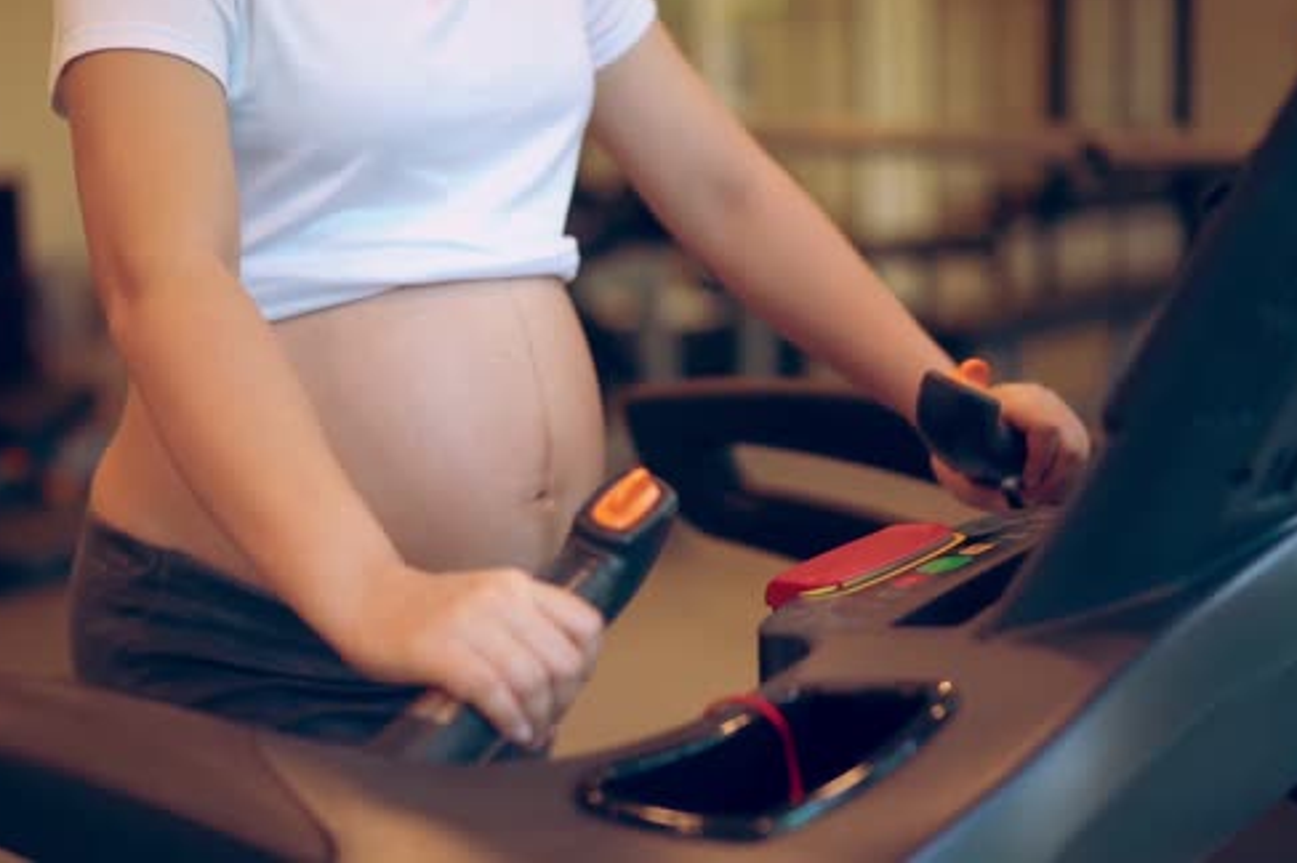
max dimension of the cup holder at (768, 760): 0.2 meters
